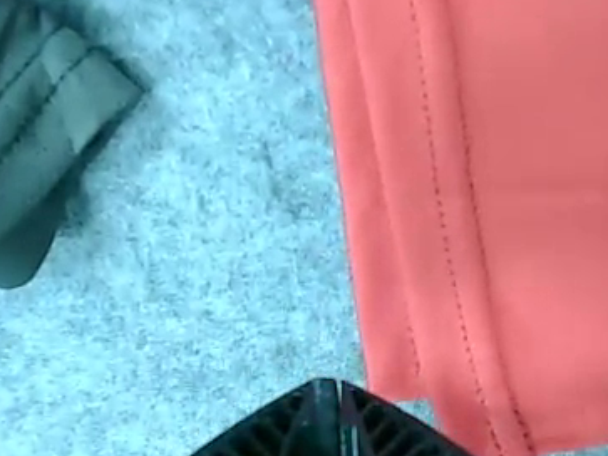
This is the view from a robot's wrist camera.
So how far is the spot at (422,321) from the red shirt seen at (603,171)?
4.9 centimetres.
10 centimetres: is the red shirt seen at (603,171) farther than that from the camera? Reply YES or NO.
YES.
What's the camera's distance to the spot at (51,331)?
17.7 centimetres.
